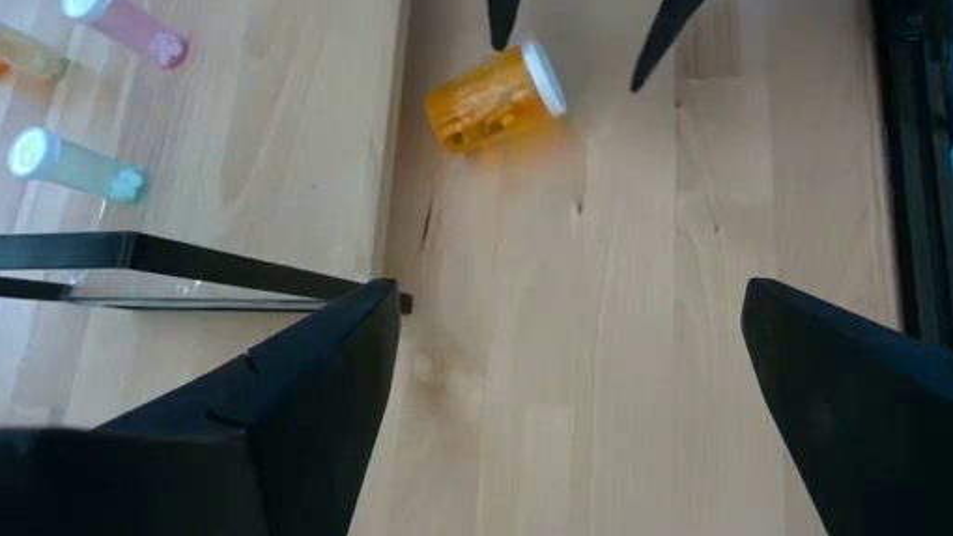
forward TCP travel left to the yellowish pill bottle at 503,98 - 0.218 meters
up-down alignment to the pink bottle at 98,6, tool frame - up 0.047 meters
sideways move to the pink bottle at 98,6 - left 0.234 meters
left/right shift for the yellowish pill bottle at 503,98 - left 0.015 meters
the pink bottle at 98,6 forward distance from tips along the gripper's pointing direction - 0.243 meters
